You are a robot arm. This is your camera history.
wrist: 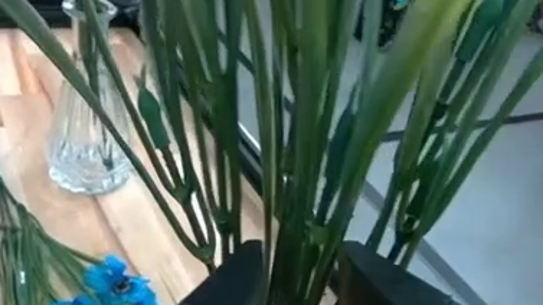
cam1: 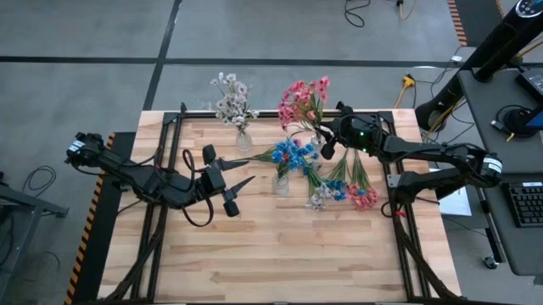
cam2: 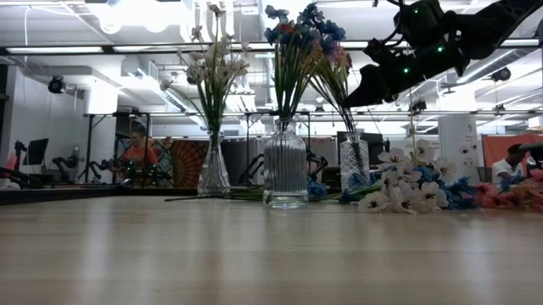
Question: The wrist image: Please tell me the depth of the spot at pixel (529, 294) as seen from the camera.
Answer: approximately 5.5 feet

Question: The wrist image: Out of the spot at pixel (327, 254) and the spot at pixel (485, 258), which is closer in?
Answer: the spot at pixel (327, 254)

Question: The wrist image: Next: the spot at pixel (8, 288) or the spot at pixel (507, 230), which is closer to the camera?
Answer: the spot at pixel (8, 288)

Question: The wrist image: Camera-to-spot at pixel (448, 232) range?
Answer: approximately 6.2 feet

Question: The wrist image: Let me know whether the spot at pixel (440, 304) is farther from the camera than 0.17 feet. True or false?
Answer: true

